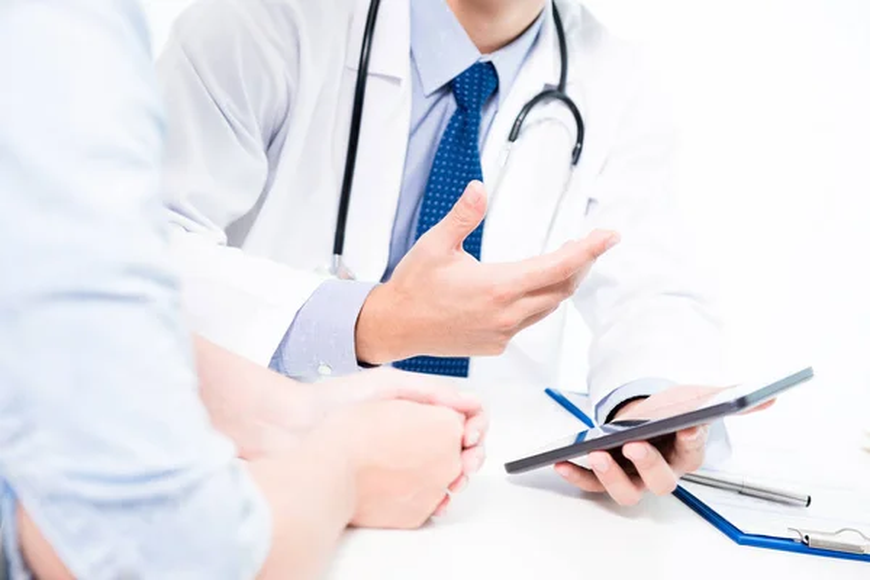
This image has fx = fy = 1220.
What distance separates the blue necktie from the camera? (Unit: meters) Answer in JSON.
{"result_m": 1.060}
With the point at [106, 48] as zero, what's the depth of the pen at [748, 487]? (Unit: meters) Answer in JSON.
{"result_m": 0.260}
Can you tell me whether the digital tablet or the point at [424, 166] is closer to the camera? Answer in JSON.
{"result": "digital tablet"}
